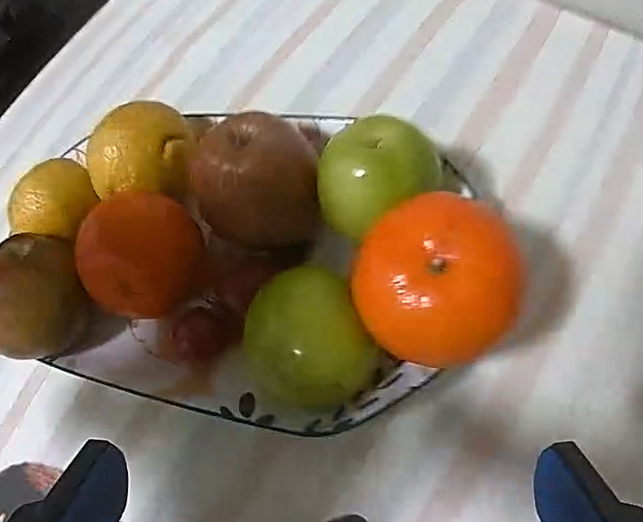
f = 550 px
From the lens, the spot at pixel (x=183, y=86) is about 0.369 m away.
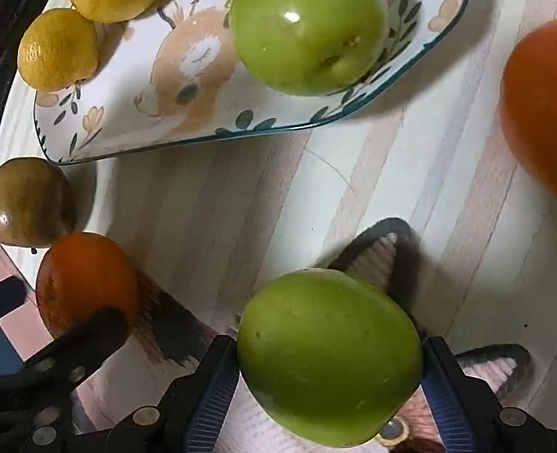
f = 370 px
From the lens, the spot at pixel (x=533, y=217) is about 0.111 m away.
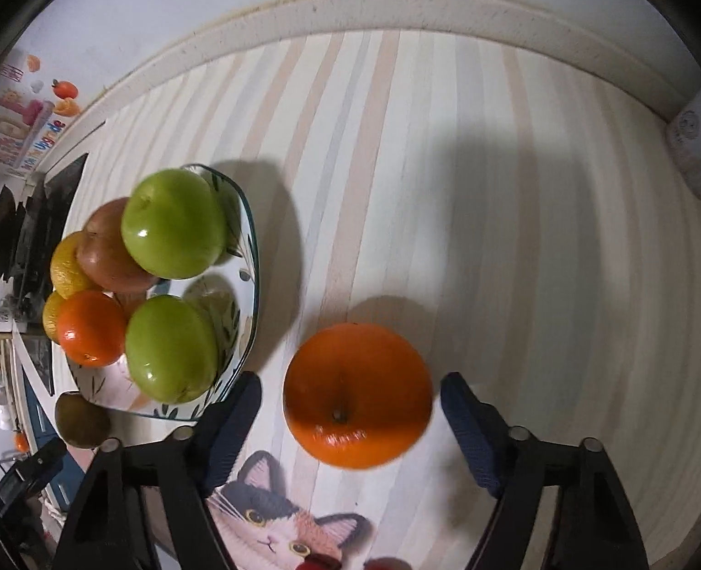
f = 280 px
From the lens, the spot at pixel (x=384, y=228) is about 0.145 m away.
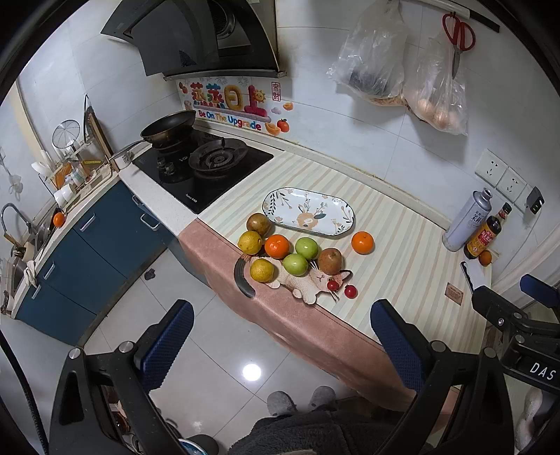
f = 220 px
From the lens, the spot at pixel (x=145, y=303) is about 1.278 m away.
